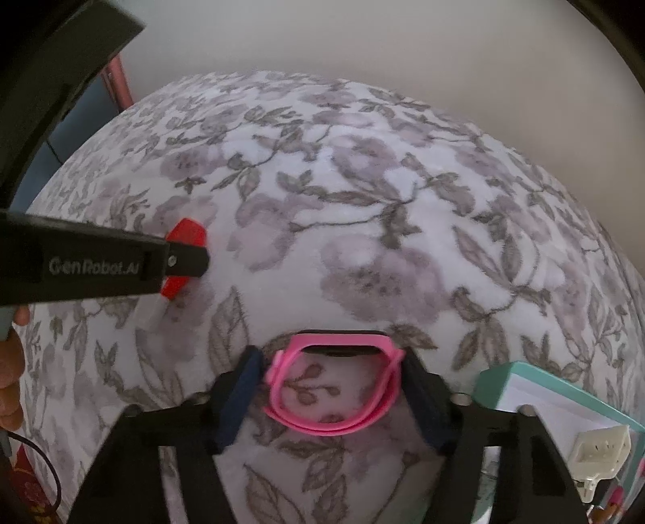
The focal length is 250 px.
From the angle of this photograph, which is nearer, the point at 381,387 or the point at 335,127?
the point at 381,387

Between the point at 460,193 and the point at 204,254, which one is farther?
the point at 460,193

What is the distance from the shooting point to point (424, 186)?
0.170 meters

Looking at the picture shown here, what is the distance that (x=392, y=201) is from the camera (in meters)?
0.164

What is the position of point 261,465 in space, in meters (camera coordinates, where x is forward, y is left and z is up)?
(0.095, 0.032, -0.089)

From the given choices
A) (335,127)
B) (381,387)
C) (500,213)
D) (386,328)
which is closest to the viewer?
(381,387)

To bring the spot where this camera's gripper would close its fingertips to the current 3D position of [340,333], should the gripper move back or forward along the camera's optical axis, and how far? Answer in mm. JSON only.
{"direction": "back", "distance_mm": 21}

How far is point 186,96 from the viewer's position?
31.6cm

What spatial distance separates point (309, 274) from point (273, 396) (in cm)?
6.9

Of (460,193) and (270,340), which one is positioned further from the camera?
(460,193)

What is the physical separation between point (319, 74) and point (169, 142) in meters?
0.292

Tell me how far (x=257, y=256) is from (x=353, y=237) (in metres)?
0.060

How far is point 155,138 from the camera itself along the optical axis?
0.780ft

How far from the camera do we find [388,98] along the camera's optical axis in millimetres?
258

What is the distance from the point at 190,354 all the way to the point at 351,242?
4.55 inches

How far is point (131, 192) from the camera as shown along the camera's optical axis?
0.183 m

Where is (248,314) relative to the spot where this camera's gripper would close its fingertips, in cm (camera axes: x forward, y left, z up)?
(0.1, 4.4, 2.0)

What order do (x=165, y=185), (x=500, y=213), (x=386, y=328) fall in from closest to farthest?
1. (x=386, y=328)
2. (x=500, y=213)
3. (x=165, y=185)

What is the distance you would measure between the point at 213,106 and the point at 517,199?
1.319 feet

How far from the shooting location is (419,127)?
8.68 inches

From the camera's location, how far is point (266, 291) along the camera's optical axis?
13.6 centimetres

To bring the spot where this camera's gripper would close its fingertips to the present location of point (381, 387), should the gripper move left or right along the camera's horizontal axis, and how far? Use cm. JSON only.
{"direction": "right", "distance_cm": 2.4}

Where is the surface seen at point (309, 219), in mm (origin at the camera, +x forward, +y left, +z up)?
(159, 12, 43)

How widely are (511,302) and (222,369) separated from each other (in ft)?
0.581

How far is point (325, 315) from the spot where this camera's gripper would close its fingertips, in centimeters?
2.0

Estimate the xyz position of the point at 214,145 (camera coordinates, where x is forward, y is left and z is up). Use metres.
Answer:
(0.194, 0.109, 0.134)

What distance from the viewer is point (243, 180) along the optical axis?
17.8 cm
